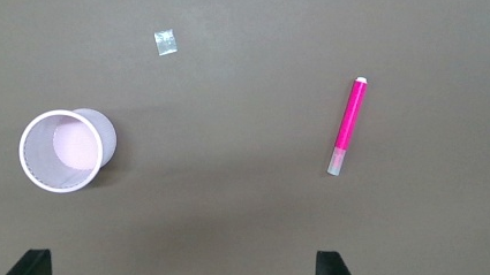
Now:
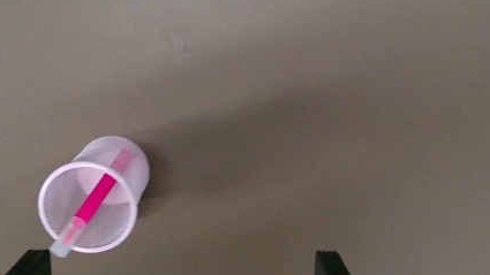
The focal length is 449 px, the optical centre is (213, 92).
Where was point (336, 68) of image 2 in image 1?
[288, 89]
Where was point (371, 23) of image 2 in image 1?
[322, 59]
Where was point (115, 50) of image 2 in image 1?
[113, 36]
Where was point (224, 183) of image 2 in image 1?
[178, 169]
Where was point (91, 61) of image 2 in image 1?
[91, 41]
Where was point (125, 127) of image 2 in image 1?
[105, 102]
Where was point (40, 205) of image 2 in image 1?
[22, 138]
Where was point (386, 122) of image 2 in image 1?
[322, 143]
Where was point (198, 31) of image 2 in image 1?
[184, 36]
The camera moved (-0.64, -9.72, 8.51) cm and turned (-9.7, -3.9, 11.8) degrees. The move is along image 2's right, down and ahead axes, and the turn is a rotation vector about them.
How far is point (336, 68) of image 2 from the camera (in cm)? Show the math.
Same point in image 1: (288, 89)
Lens distortion: small
Without the rotation = (288, 89) rotated by (9.7, 3.9, -11.8) degrees = (311, -7)
Shift in y = -7 - 68 = -75 px
Pixels from centre = -7 - 92 = -99 px
Depth = (focal length × move down - pixels from centre × move ahead) / shift = (449 × (-9.72) - (-99) × 8.51) / (-75) = (-4364.28 - (-842.49)) / (-75) = -3521.79 / (-75) = 47.0 cm
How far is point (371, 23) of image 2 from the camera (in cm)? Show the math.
Same point in image 1: (322, 59)
Lens distortion: small
Without the rotation = (322, 59) rotated by (9.7, 3.9, -11.8) degrees = (341, -46)
Shift in y = -46 - 23 = -69 px
Pixels from centre = -46 - 92 = -138 px
Depth = (focal length × move down - pixels from centre × move ahead) / shift = (449 × (-9.72) - (-138) × 8.51) / (-69) = (-4364.28 - (-1174.38)) / (-69) = -3189.9 / (-69) = 46.2 cm
